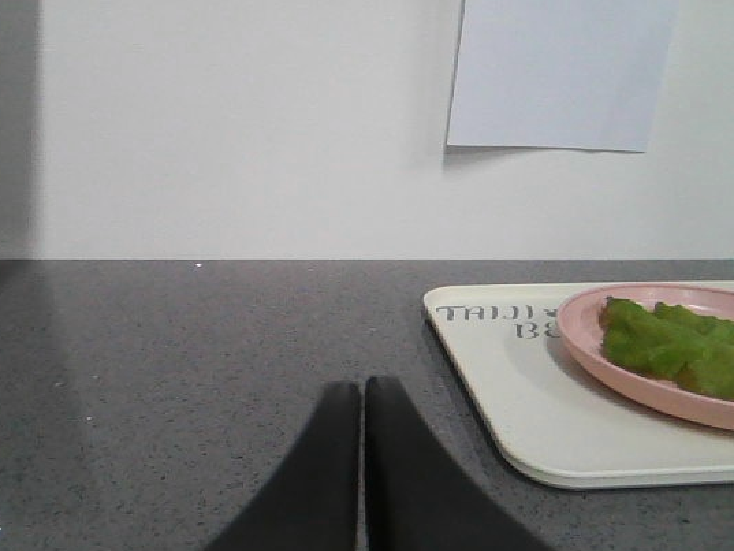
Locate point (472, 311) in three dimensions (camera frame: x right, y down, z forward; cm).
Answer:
(8.5, 2.9, 55.0)

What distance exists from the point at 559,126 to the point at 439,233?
156 millimetres

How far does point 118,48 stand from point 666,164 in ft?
1.78

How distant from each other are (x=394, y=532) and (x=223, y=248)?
629 millimetres

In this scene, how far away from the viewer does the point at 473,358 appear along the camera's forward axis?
1.525ft

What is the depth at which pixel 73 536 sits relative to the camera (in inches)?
11.52

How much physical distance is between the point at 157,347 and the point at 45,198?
270 mm

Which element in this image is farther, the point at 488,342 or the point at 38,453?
the point at 488,342

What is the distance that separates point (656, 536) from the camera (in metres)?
0.30

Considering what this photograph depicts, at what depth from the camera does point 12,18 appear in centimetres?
59.3

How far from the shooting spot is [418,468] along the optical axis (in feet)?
0.28

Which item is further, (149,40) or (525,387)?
(149,40)

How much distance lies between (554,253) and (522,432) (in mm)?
367

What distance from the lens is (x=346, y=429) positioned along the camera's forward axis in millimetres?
96

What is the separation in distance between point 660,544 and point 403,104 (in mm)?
456

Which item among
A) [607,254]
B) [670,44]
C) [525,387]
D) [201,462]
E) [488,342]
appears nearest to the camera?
[201,462]

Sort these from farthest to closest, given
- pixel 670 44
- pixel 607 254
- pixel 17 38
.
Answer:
pixel 607 254
pixel 670 44
pixel 17 38

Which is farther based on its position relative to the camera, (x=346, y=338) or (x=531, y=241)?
(x=531, y=241)

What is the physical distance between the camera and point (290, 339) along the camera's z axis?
1.615 feet

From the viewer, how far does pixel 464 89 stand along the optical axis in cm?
63.0

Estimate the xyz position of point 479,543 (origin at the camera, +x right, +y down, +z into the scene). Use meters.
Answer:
(0.011, 0.027, 0.070)

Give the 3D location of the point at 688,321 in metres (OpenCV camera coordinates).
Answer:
(0.224, 0.032, 0.479)

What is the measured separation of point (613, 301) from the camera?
0.49 metres
